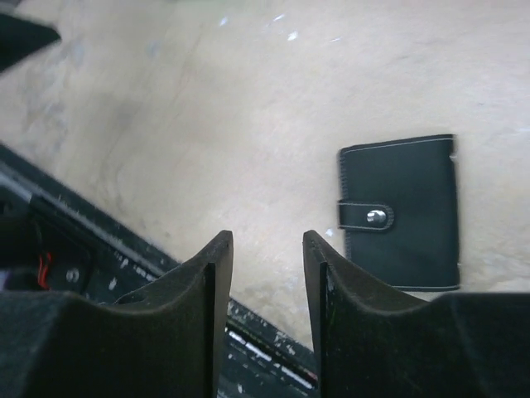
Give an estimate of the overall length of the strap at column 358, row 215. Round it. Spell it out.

four centimetres

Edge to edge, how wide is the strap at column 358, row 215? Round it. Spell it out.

two centimetres

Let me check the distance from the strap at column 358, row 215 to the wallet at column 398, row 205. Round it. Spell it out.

three centimetres

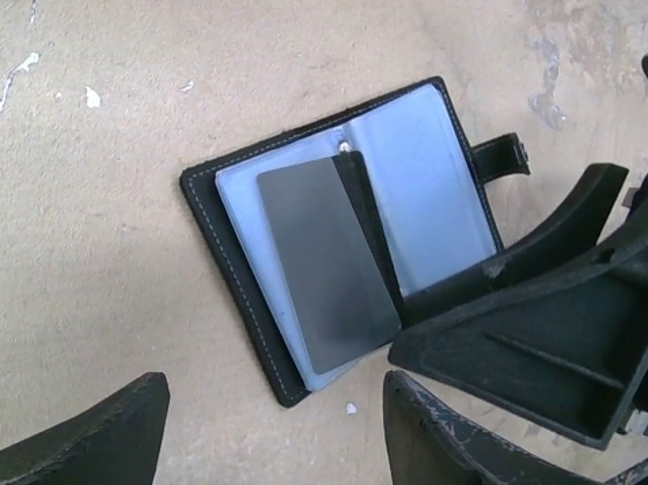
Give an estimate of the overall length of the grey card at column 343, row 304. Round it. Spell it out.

nine centimetres

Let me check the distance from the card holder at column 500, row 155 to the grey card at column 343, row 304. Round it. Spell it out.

thirteen centimetres

